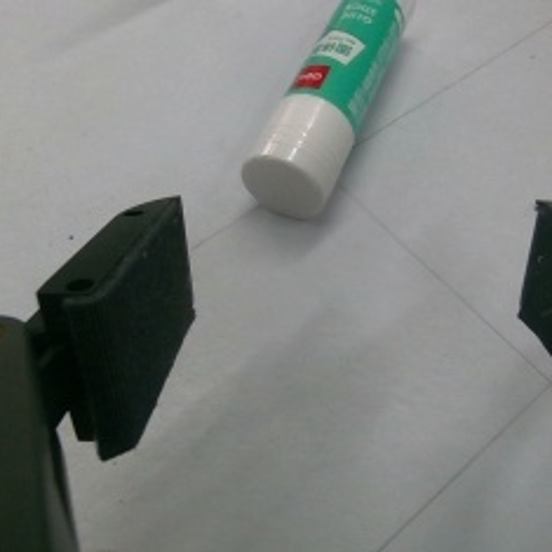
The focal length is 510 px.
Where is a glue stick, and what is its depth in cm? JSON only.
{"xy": [292, 170], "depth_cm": 13.6}
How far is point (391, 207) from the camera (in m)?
0.155
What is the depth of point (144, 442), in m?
0.122
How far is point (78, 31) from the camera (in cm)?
20.1
